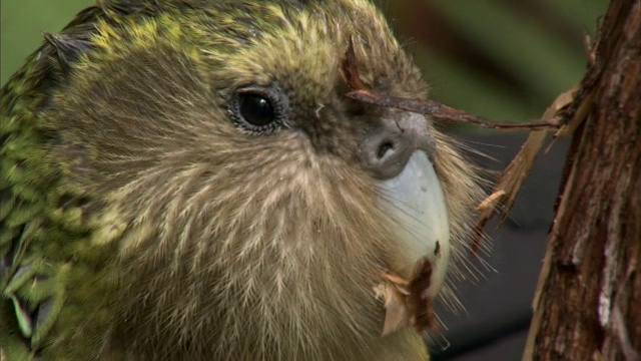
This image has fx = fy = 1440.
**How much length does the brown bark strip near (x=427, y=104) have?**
I'd put the brown bark strip near (x=427, y=104) at 2.4 inches.

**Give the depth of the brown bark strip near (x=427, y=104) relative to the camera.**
The camera is 14.8 inches from the brown bark strip near (x=427, y=104).

